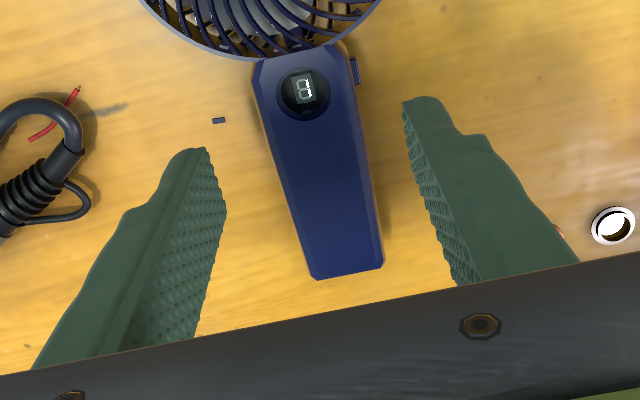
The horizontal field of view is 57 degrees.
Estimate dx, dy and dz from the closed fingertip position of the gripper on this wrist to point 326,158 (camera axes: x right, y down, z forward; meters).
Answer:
(0.005, -0.004, 0.050)

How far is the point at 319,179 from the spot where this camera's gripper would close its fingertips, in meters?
0.05

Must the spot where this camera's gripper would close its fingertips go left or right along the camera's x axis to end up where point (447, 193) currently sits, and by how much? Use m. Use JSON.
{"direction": "right", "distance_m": 0.029}

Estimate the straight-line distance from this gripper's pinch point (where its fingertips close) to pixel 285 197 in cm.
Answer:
6.1

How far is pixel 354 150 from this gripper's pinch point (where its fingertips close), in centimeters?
5.2

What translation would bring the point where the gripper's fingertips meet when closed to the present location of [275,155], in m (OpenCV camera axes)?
(-0.015, -0.005, 0.050)

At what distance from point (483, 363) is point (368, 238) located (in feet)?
0.61

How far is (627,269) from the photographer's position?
0.232 feet

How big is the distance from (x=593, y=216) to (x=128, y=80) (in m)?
0.22

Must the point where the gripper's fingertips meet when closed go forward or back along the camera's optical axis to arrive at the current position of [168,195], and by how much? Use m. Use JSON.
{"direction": "back", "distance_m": 0.034}

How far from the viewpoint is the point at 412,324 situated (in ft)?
0.23

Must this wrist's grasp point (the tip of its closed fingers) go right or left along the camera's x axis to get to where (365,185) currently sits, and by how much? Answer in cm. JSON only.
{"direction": "right", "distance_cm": 2.1}

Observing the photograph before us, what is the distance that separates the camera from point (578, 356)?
0.06m

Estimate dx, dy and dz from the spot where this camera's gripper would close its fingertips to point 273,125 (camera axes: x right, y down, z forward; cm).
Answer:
(-1.5, -1.6, 4.4)

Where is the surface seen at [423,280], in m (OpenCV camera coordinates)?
(0.052, 0.040, 0.298)

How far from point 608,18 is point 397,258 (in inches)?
5.49

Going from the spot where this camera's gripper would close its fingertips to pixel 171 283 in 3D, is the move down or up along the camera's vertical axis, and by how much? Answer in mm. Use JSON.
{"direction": "down", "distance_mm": 31}

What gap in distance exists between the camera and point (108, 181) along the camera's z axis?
0.27 m

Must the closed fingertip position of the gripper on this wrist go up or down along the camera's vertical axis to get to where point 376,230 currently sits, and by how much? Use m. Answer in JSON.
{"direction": "down", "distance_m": 0.026}

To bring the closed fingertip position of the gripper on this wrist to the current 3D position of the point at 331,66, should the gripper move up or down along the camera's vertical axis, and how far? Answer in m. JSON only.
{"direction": "up", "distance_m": 0.037}
